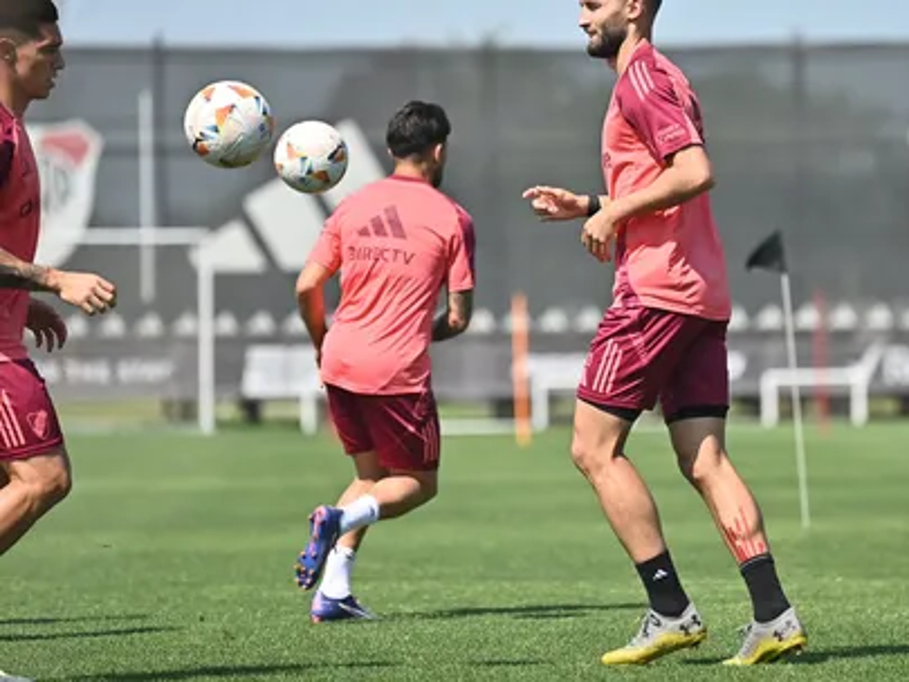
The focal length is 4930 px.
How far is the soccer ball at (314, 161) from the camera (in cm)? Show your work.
Endpoints: (273, 157), (348, 157)
True size ~ 28.7 cm
Size in pixels = 348 - 273 = 75 px
Distance = focal length * true size / size in pixels = 4930 * 28.7 / 75 = 1886.5 cm
